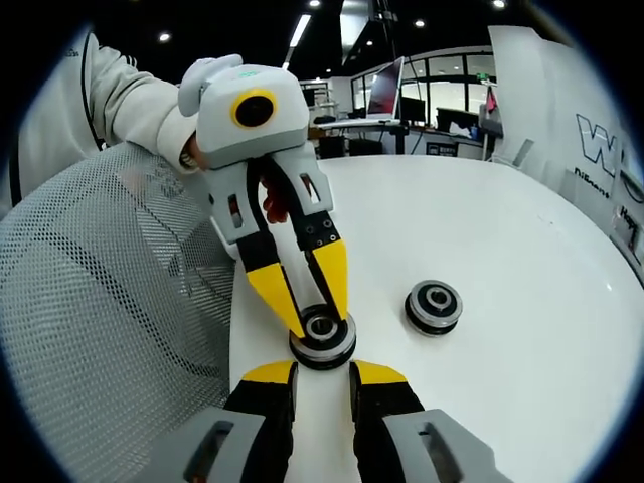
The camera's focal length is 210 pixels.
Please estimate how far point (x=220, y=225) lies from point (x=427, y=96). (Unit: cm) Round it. Approx. 400 cm
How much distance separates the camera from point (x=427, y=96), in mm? Approx. 2511 mm
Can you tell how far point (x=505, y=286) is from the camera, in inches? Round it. Approx. 6 in
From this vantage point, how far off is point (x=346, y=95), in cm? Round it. Approx. 354 cm
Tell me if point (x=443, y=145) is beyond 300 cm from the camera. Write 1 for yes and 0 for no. 0
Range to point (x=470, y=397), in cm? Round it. Approx. 9 cm
